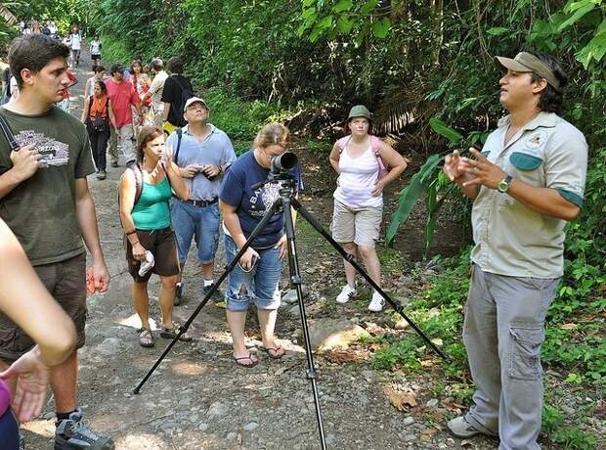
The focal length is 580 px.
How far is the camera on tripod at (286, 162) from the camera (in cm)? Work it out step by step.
Opposite edges: (272, 162), (298, 162)
Physical size ≈ 15.0 cm
Size in pixels = 298 − 272 = 26 px
Depth = focal length × physical size / size in pixels = 580 × 15.0 / 26 = 334.6 cm
